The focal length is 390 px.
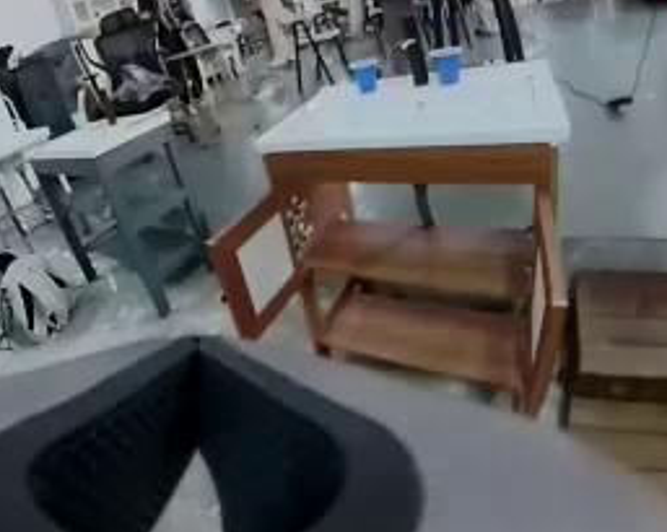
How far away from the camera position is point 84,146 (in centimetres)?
121.9

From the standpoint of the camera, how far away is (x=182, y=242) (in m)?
1.697

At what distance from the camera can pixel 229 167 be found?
2.143m

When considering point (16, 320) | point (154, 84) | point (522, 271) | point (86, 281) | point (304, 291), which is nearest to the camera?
point (522, 271)

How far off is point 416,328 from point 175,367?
1.154 metres

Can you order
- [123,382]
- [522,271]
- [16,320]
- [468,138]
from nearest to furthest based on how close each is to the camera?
[123,382] < [468,138] < [522,271] < [16,320]

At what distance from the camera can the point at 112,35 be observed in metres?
2.245

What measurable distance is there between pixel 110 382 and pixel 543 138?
27.14 inches

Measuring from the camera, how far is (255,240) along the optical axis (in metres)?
0.823

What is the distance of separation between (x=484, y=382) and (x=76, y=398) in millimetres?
1095

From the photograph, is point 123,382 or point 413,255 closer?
point 123,382

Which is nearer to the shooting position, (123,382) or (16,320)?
(123,382)

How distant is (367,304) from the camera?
1.315 m

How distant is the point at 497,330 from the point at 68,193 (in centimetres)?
180.6

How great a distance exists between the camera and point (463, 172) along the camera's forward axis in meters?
0.692

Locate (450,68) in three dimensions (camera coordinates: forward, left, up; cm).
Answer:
(86.1, -29.7, 43.8)

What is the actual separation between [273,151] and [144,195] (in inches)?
38.02

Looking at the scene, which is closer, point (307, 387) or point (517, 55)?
point (307, 387)

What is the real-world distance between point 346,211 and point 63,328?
1.351m

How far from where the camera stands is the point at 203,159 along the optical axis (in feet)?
7.557

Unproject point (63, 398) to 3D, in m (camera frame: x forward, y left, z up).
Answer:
(0.071, 0.054, -0.032)

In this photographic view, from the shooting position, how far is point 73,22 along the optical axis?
2776 millimetres

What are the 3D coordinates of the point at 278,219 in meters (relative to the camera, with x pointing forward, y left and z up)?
(0.887, 0.120, 0.103)
